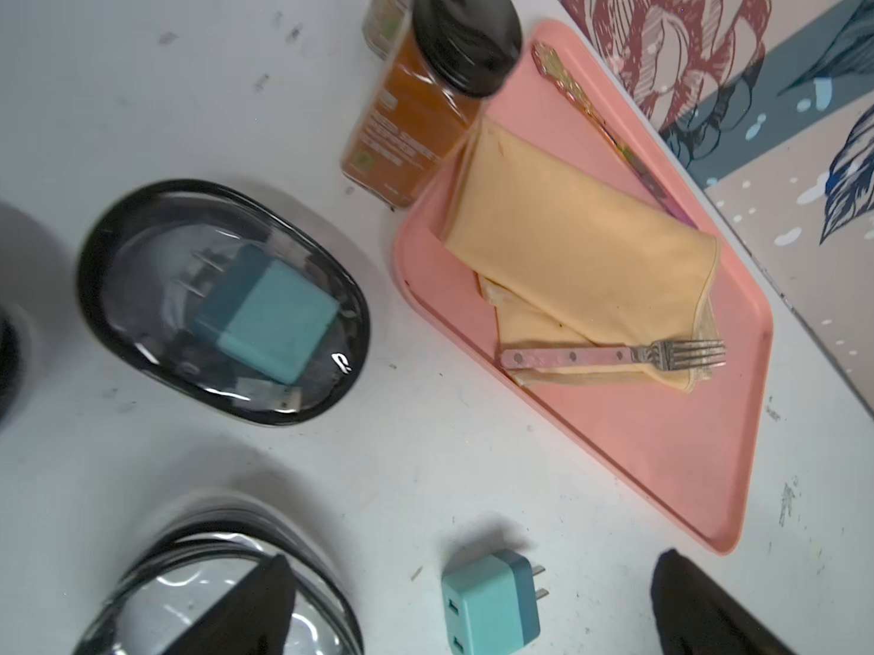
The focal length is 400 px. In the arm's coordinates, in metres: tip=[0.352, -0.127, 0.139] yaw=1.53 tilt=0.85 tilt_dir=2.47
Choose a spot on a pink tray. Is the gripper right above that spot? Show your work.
Pink tray: at (674, 441)
Where the gripper would land: (331, 498)
Offset right in the picture ≈ 0.279 m
Offset up in the picture ≈ 0.021 m
Picture right, in the arm's axes = (cos(yaw), sin(yaw)) = (cos(1.53), sin(1.53)) = (0.041, 0.999)
Picture up, in the arm's axes = (-sin(yaw), cos(yaw)) = (-0.999, 0.041)
Move = offset right * picture right + offset up * picture up = 0.279 * (0.041, 0.999) + 0.021 * (-0.999, 0.041) = (-0.010, 0.280) m
Target = tip + move = (0.352, -0.127) + (-0.010, 0.280) = (0.342, 0.153) m
Length of the move = sqrt((-0.010)^2 + 0.280^2) = 0.280 m
Lined up (within 0.02 m)? 0.280 >= 0.02, so no
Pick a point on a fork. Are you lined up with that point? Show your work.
Fork: at (670, 354)
Where the gripper would land: (331, 498)
Offset right in the picture ≈ 0.268 m
Offset up in the picture ≈ 0.089 m
Picture right, in the arm's axes = (cos(yaw), sin(yaw)) = (cos(1.53), sin(1.53)) = (0.041, 0.999)
Picture up, in the arm's axes = (-sin(yaw), cos(yaw)) = (-0.999, 0.041)
Move = offset right * picture right + offset up * picture up = 0.268 * (0.041, 0.999) + 0.089 * (-0.999, 0.041) = (-0.078, 0.271) m
Target = tip + move = (0.352, -0.127) + (-0.078, 0.271) = (0.274, 0.144) m
Length of the move = sqrt((-0.078)^2 + 0.271^2) = 0.282 m
Lined up (within 0.02 m)? 0.282 >= 0.02, so no
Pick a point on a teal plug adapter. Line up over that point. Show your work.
Teal plug adapter: at (492, 597)
Where the gripper would land: (331, 498)
Offset right in the picture ≈ 0.077 m
Offset up in the picture ≈ -0.049 m
Picture right, in the arm's axes = (cos(yaw), sin(yaw)) = (cos(1.53), sin(1.53)) = (0.041, 0.999)
Picture up, in the arm's axes = (-sin(yaw), cos(yaw)) = (-0.999, 0.041)
Move = offset right * picture right + offset up * picture up = 0.077 * (0.041, 0.999) + (-0.049) * (-0.999, 0.041) = (0.052, 0.075) m
Target = tip + move = (0.352, -0.127) + (0.052, 0.075) = (0.404, -0.052) m
Length of the move = sqrt(0.052^2 + 0.075^2) = 0.091 m
Lined up before the move (within 0.02 m)? 0.091 >= 0.02, so no
